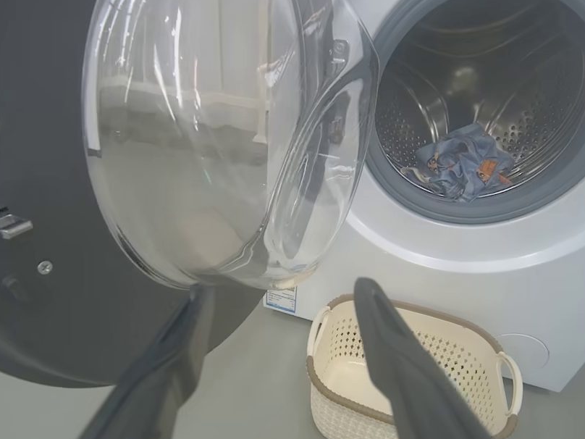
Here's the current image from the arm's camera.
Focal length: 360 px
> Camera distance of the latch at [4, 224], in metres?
Close to 0.149 metres.
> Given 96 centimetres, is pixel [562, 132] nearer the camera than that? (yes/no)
Yes
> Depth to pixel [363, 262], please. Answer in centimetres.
Approximately 60.4 centimetres.
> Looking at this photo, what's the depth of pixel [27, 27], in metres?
About 0.139 metres.
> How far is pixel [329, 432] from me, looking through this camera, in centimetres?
Its depth is about 49.3 centimetres.
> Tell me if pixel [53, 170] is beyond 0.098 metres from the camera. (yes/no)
Yes
